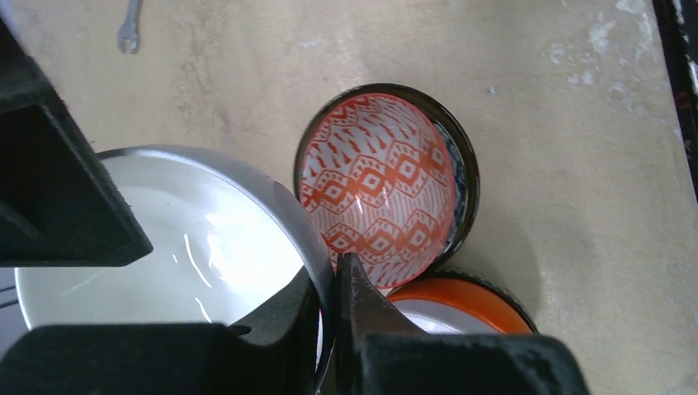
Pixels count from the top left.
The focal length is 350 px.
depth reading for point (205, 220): 15 centimeters
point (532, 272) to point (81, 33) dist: 59 centimeters
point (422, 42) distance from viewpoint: 27 centimeters
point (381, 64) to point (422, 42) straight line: 4 centimeters
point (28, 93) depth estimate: 8 centimeters
